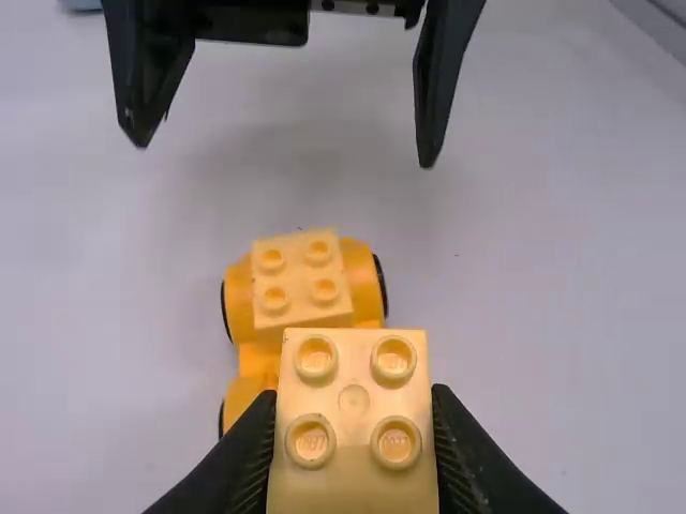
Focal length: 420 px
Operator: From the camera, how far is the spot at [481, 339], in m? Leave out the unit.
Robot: 0.168
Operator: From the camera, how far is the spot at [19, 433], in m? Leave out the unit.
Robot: 0.152
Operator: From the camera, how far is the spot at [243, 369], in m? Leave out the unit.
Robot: 0.141
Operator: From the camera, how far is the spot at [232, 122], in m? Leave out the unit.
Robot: 0.265
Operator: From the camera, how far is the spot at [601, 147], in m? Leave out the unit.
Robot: 0.237
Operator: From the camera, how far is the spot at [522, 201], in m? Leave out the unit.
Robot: 0.213
